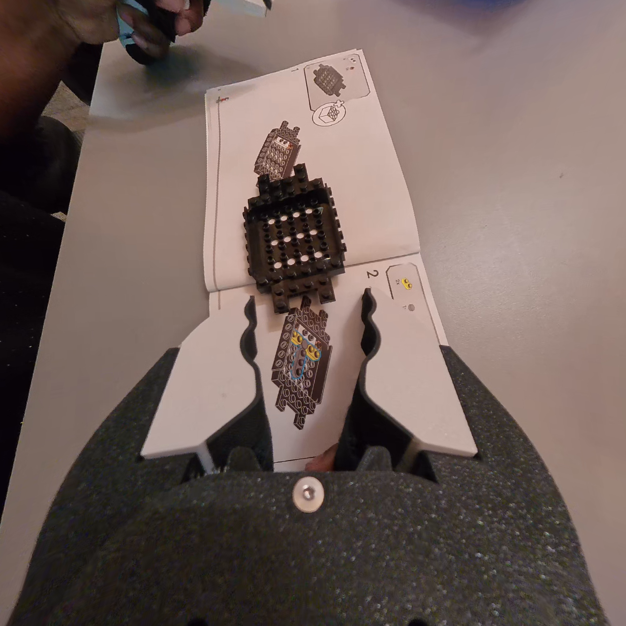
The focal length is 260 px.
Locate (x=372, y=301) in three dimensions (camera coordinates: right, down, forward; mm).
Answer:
(26, -5, 115)

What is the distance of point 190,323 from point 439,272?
5.87 inches

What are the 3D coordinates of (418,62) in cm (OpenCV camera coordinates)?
(7.8, -18.4, 19.3)

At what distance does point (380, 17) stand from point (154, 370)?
1.012 ft

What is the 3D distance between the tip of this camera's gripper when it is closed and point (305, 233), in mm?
41

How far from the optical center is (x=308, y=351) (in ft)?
0.47

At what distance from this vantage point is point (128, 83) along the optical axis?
0.24 meters

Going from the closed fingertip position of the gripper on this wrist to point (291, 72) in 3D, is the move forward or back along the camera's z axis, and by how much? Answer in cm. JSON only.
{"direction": "forward", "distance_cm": 6.7}

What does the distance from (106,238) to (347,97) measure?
0.20m

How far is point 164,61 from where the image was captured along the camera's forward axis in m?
0.24

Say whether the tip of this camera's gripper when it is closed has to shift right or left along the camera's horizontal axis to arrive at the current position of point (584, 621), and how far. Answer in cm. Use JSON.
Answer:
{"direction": "right", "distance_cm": 4.1}

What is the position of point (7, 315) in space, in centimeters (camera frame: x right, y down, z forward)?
(-20.2, 0.1, 17.4)

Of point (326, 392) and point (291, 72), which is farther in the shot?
point (291, 72)

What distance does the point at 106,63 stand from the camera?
0.26m

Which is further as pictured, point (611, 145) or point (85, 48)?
point (85, 48)

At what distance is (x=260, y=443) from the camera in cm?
13.2

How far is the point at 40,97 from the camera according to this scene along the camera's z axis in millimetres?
235

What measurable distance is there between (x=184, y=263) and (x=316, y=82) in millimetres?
172

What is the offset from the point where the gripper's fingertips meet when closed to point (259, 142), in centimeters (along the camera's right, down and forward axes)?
(-3.9, -11.5, 4.9)

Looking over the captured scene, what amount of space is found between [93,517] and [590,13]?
14.29 inches

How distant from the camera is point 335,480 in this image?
52 millimetres

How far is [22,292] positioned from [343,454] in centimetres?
23.8

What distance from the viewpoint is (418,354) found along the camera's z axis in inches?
3.41

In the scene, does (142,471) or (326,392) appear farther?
(326,392)

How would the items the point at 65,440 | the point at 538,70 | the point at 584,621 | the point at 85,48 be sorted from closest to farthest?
the point at 584,621
the point at 65,440
the point at 538,70
the point at 85,48

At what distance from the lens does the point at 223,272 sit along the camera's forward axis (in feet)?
0.53

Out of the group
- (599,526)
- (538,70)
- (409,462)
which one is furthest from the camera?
(538,70)
